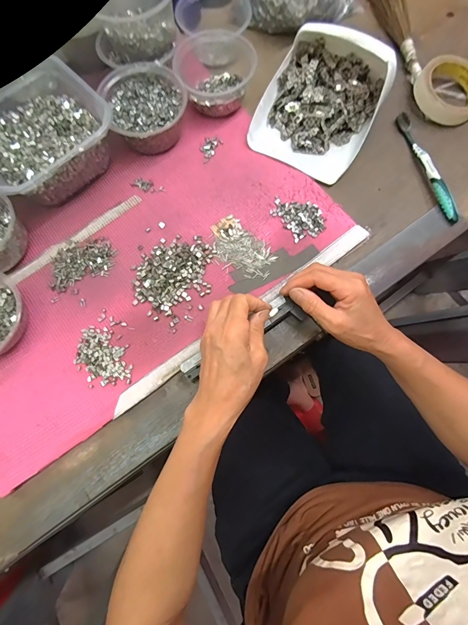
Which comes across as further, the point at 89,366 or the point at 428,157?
the point at 428,157

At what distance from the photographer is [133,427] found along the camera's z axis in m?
0.367

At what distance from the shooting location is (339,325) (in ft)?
1.092

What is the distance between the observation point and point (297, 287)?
350 mm

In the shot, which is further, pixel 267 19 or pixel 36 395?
pixel 267 19

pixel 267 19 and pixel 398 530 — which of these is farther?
pixel 267 19

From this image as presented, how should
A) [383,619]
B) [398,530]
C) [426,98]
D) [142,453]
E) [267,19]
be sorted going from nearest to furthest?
1. [383,619]
2. [398,530]
3. [142,453]
4. [426,98]
5. [267,19]

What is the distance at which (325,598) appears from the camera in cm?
23.5

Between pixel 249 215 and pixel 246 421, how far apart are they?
364mm

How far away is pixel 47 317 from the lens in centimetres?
39.8

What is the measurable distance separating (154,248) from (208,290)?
94 millimetres

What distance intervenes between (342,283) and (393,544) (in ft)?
0.770

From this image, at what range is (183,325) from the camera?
1.272 feet

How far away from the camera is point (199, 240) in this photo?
1.373 ft

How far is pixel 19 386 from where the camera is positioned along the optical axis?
37.4 centimetres

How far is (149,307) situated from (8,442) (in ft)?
0.713

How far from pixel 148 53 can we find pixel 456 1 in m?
0.537

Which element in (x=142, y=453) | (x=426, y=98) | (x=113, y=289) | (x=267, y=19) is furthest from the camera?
(x=267, y=19)

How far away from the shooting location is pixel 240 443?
0.565m

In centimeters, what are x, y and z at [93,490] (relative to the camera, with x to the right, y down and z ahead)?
(-15.6, 19.7, 35.0)

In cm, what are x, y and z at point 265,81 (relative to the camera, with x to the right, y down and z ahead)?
(4.9, -36.5, 49.9)

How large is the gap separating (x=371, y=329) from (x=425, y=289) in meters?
0.878

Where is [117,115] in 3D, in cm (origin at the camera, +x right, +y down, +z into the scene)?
(-15.8, -26.6, 42.7)
